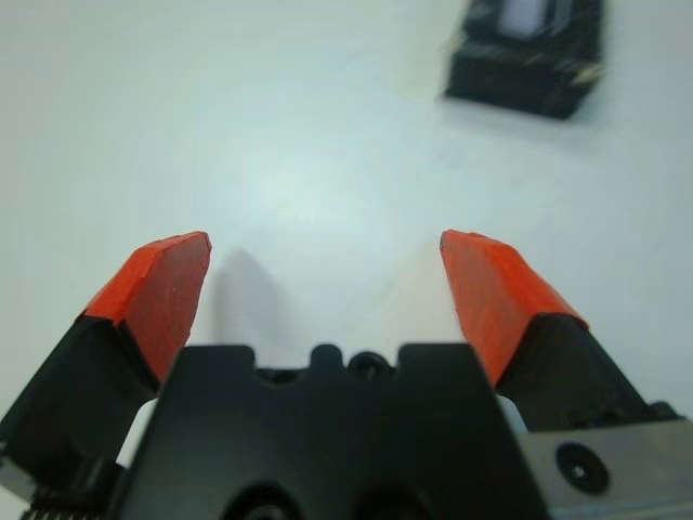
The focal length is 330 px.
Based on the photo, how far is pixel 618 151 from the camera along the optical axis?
0.138 metres

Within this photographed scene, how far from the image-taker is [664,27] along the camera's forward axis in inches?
6.47

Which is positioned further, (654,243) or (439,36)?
(439,36)

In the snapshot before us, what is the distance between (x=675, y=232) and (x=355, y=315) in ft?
0.418

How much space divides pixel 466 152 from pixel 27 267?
0.208 meters

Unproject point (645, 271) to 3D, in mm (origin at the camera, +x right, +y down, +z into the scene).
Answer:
(117, 0, 117)

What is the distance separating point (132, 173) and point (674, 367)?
23.6cm

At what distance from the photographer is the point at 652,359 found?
10.5cm

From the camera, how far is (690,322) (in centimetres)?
10.8

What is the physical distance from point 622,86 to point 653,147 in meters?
0.038

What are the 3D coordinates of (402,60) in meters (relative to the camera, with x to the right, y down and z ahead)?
(0.041, -0.113, 0.174)

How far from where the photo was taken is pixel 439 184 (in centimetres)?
14.2

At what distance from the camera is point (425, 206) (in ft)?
0.454

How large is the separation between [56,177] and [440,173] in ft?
0.636

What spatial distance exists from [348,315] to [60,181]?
166mm

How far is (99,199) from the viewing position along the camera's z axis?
160mm

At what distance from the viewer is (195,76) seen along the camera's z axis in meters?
0.189

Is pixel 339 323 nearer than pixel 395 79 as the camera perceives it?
Yes

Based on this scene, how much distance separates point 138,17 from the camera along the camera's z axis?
0.709 ft

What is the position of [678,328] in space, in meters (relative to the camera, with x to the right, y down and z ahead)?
(0.121, 0.019, 0.108)

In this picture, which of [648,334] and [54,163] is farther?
[54,163]
